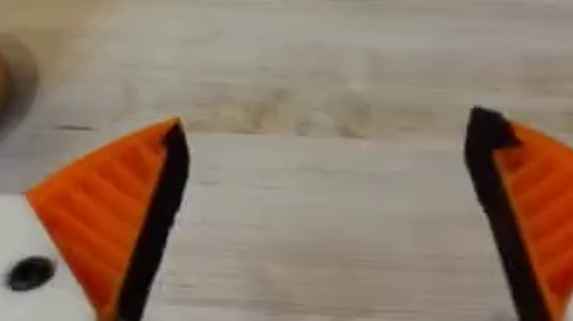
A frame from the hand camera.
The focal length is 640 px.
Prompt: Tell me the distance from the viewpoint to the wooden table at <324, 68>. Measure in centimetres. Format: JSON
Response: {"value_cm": 56.0}

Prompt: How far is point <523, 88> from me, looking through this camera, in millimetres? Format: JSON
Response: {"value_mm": 536}

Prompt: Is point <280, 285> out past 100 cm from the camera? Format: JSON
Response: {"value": false}

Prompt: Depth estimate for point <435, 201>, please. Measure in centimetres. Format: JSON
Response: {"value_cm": 49.4}

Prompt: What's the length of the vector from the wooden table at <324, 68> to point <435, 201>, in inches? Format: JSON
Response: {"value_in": 6.1}

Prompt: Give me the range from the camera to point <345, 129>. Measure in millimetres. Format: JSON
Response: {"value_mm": 530}

